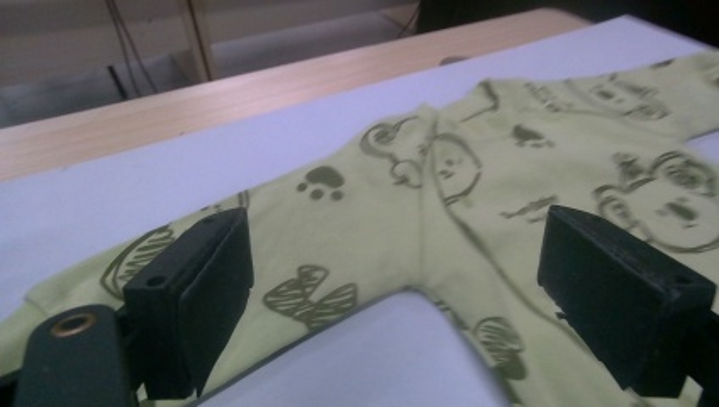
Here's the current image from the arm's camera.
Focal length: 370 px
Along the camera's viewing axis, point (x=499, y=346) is 6.1 in out.
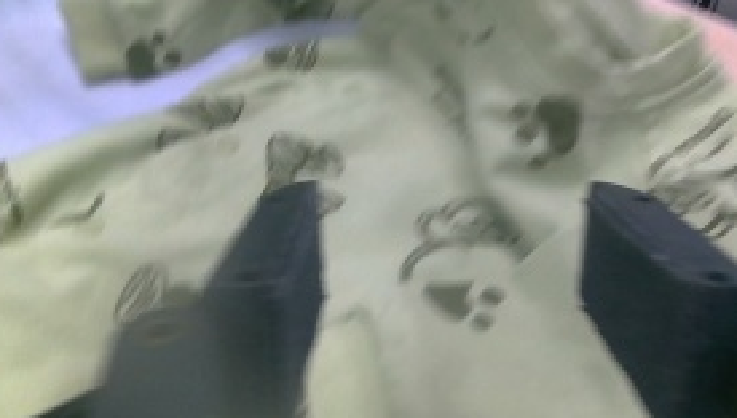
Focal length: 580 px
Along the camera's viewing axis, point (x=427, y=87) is 10.1 in out.
